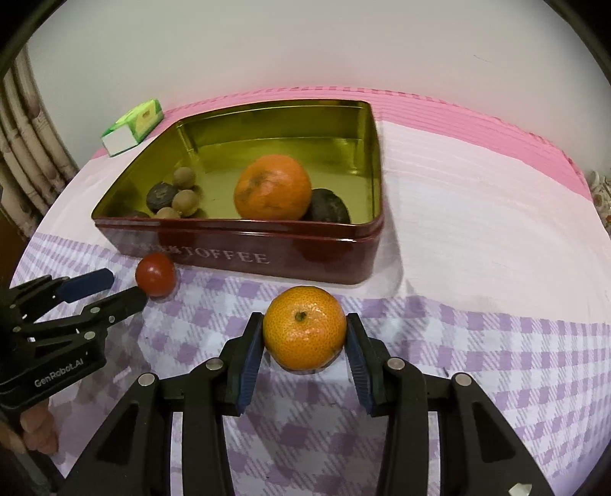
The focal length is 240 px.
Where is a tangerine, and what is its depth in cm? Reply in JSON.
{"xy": [304, 327], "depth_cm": 9.8}
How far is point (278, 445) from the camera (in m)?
0.09
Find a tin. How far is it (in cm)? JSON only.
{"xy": [237, 248], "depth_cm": 13.0}
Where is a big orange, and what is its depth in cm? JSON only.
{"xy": [272, 188], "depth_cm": 10.6}
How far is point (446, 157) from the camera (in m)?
0.21
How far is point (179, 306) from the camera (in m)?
0.14
